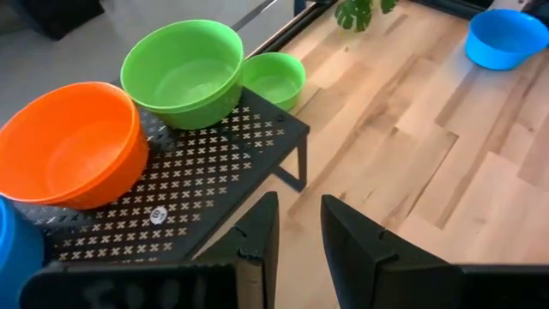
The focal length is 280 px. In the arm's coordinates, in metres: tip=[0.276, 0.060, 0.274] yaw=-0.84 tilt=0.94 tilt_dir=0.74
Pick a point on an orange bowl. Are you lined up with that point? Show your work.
Orange bowl: at (75, 147)
Where the gripper would land if it went straight down: (290, 297)
Offset right in the picture ≈ -0.213 m
Offset up in the picture ≈ 0.114 m
Picture right, in the arm's axes = (cos(yaw), sin(yaw)) = (cos(-0.84), sin(-0.84)) = (0.667, -0.745)
Picture up, in the arm's axes = (-sin(yaw), cos(yaw)) = (0.745, 0.667)
Move = offset right × picture right + offset up × picture up = -0.213 × (0.667, -0.745) + 0.114 × (0.745, 0.667) = (-0.057, 0.235) m
Goal = tip + move = (0.276, 0.060) + (-0.057, 0.235) = (0.219, 0.295) m
Length of the move = √((-0.057)² + 0.235²) = 0.242 m
Lined up (within 0.02 m)? 0.242 ≥ 0.02, so no
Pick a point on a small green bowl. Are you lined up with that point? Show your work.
Small green bowl: at (273, 71)
Where the gripper would land if it went straight down: (290, 297)
Offset right in the picture ≈ -0.023 m
Offset up in the picture ≈ 0.370 m
Picture right, in the arm's axes = (cos(yaw), sin(yaw)) = (cos(-0.84), sin(-0.84)) = (0.667, -0.745)
Picture up, in the arm's axes = (-sin(yaw), cos(yaw)) = (0.745, 0.667)
Move = offset right × picture right + offset up × picture up = -0.023 × (0.667, -0.745) + 0.370 × (0.745, 0.667) = (0.260, 0.264) m
Goal = tip + move = (0.276, 0.060) + (0.260, 0.264) = (0.536, 0.324) m
Length of the move = √(0.260² + 0.264²) = 0.371 m
Lined up (within 0.02 m)? 0.371 ≥ 0.02, so no
